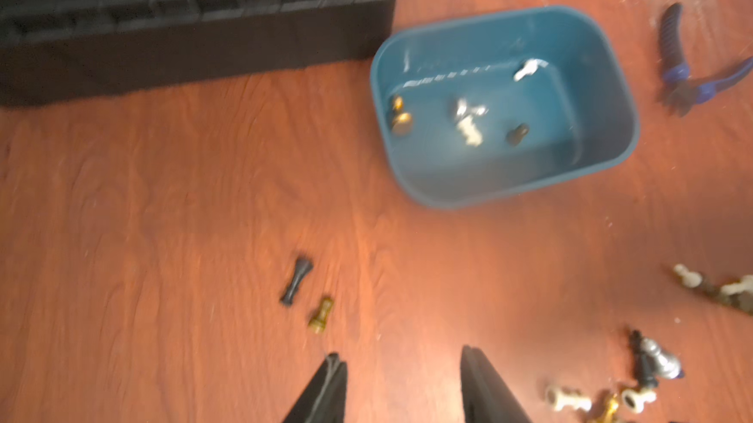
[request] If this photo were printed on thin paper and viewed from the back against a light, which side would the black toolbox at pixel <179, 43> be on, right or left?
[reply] Right.
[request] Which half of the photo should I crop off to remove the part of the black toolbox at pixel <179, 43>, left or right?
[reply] Left.
